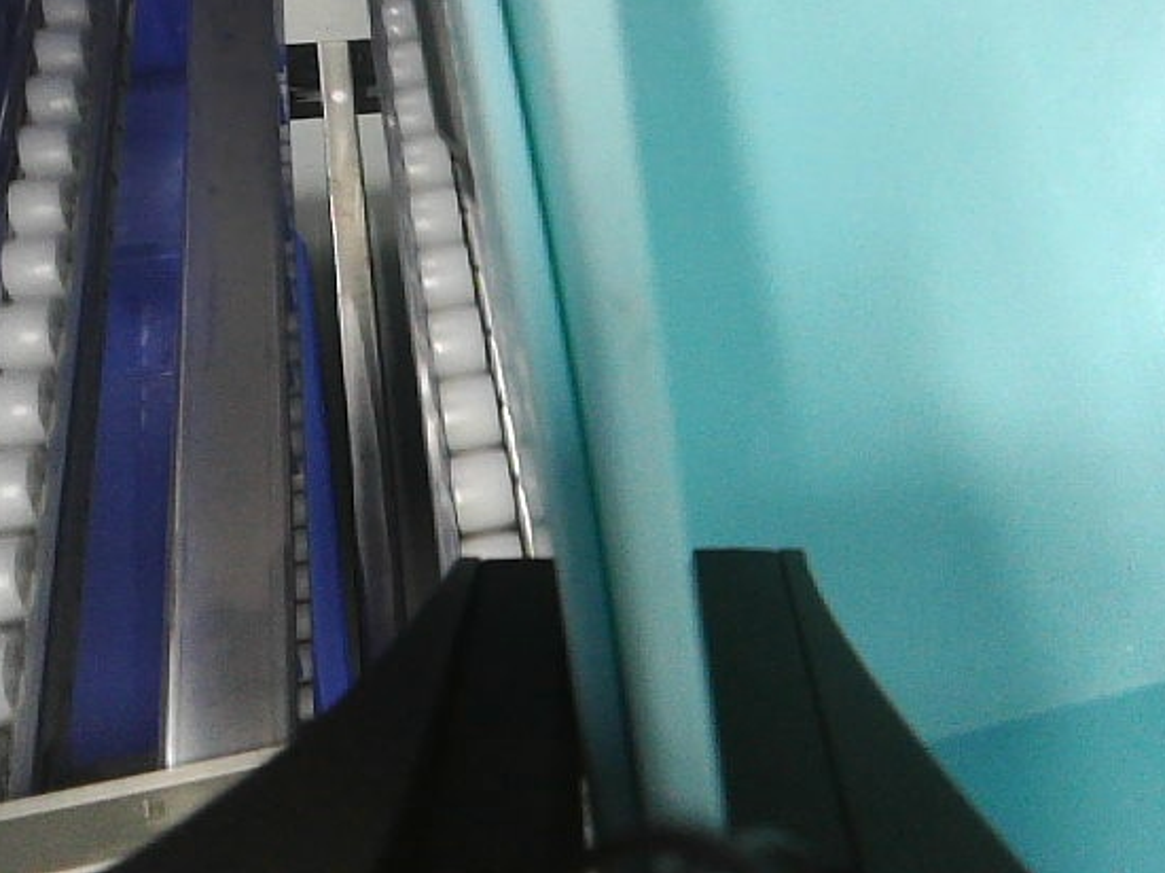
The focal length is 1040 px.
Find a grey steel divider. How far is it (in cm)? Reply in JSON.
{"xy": [227, 615], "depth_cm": 33.1}
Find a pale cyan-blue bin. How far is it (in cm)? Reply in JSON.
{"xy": [897, 174], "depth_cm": 21.2}
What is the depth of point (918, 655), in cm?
21.2
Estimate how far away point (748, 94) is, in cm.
21.6
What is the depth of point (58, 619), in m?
0.36
